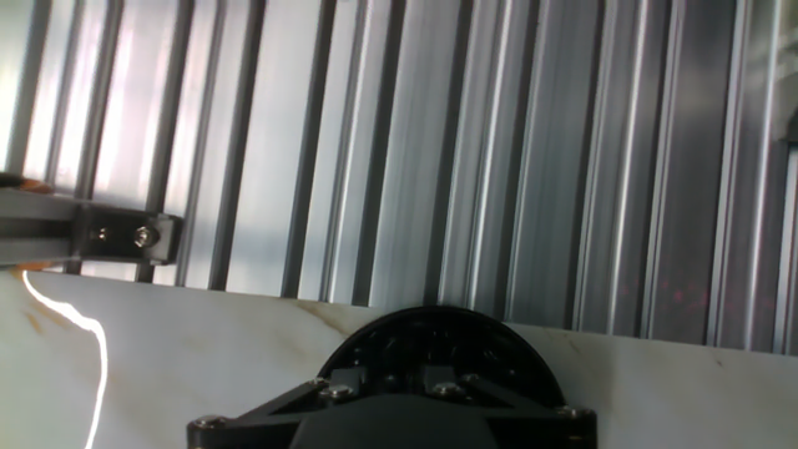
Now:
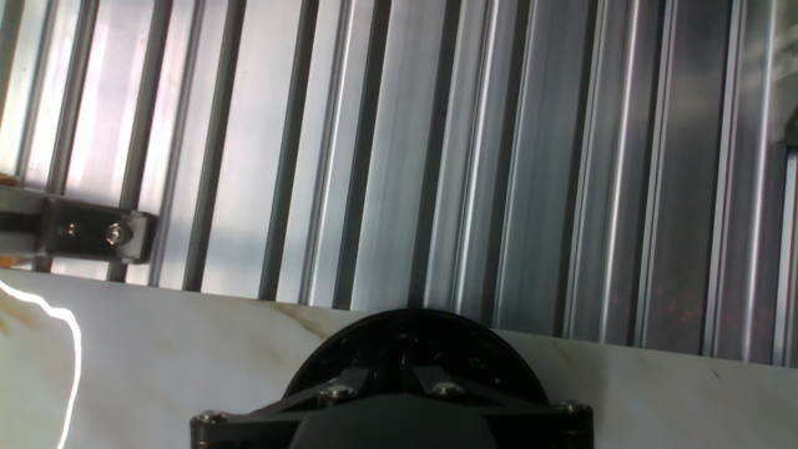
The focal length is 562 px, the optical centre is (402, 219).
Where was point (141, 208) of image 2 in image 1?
[167, 211]
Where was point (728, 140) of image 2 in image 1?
[732, 137]
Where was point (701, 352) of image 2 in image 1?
[705, 340]
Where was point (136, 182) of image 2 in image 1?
[161, 186]
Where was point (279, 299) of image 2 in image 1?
[301, 297]
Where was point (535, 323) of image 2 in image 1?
[546, 316]
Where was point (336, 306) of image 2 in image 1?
[355, 302]
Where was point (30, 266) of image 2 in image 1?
[61, 268]
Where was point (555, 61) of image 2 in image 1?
[564, 62]
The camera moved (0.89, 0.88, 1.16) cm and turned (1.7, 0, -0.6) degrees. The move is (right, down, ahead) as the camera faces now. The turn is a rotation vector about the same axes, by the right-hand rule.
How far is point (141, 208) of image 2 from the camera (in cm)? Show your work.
Match in image 1: (167, 211)
Lens distortion: small
Corrected for the turn = (167, 211) rotated by (-1.7, 0, 0.6) degrees = (167, 225)
Parallax in x = 167 - 141 = 26 px
Pixels from centre = 167 - 402 = -235 px
Depth = (focal length * move right - pixels from centre * move ahead) / parallax = (562 * 0.89 - (-235) * 1.16) / 26 = (500.18 - (-272.6)) / 26 = 772.78 / 26 = 29.7 cm
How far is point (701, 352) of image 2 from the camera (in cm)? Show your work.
Match in image 1: (705, 340)
Lens distortion: small
Corrected for the turn = (705, 340) rotated by (-1.7, 0, 0.6) degrees = (706, 361)
Parallax in y = 361 - 352 = 9 px, too small to triangulate
Depth by eye: about 31.0 cm
